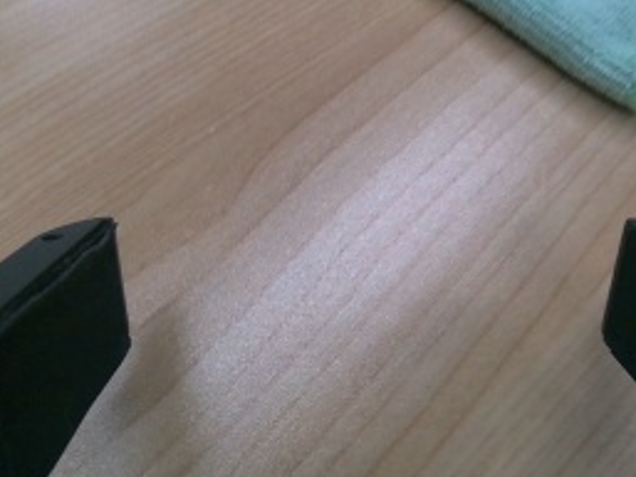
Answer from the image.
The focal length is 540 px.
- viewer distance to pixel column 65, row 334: 8 cm
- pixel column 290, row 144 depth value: 13 cm
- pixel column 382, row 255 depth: 12 cm
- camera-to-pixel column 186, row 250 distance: 12 cm
